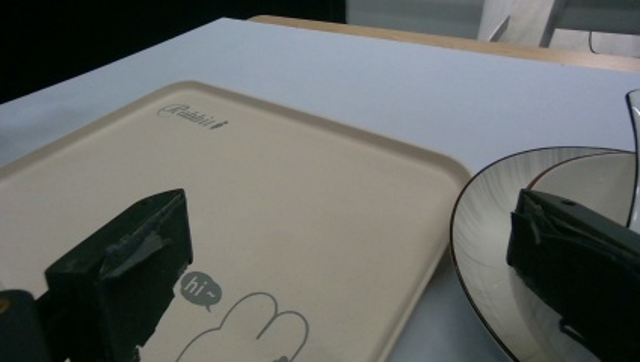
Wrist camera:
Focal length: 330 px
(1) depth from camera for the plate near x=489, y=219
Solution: 203 millimetres
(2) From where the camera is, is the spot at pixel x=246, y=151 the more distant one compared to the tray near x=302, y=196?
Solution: Yes
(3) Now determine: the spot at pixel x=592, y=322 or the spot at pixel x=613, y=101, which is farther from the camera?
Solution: The spot at pixel x=613, y=101
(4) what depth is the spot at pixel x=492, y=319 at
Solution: 143 millimetres
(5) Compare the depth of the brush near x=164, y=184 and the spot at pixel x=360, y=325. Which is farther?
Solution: Not found
